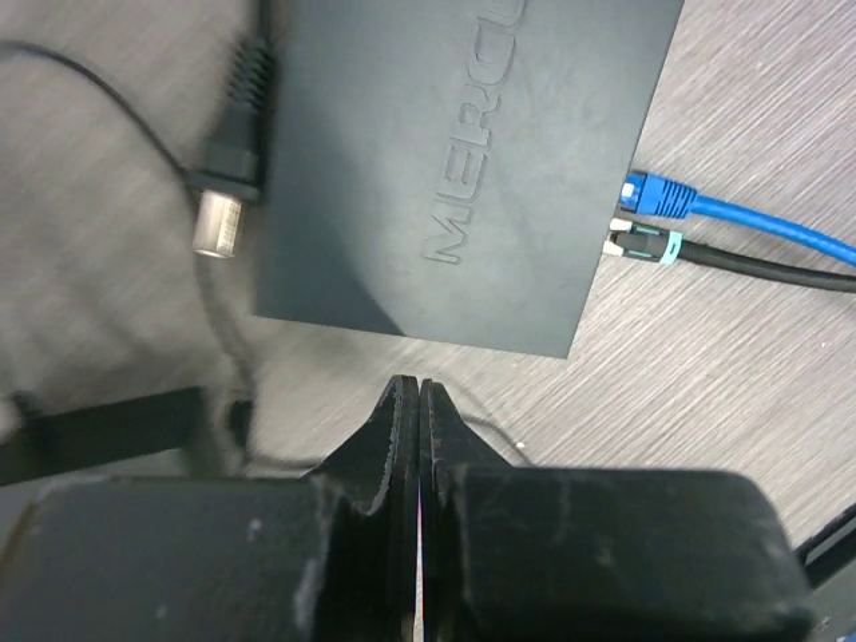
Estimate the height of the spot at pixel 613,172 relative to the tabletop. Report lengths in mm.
Roughly 25 millimeters.
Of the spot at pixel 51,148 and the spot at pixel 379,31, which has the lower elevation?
The spot at pixel 51,148.
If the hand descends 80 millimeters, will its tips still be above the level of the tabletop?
No.
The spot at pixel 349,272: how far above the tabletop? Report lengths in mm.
Roughly 26 millimeters.
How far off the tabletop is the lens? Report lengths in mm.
Roughly 166 millimeters.
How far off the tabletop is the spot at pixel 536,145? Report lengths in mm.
Roughly 25 millimeters.
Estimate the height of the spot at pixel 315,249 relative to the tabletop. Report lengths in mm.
Roughly 26 millimeters.
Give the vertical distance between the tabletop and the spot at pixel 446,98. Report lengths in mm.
Roughly 25 millimeters.
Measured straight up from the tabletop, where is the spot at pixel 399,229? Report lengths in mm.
Roughly 26 millimeters.
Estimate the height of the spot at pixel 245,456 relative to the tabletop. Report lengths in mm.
Roughly 0 millimeters.
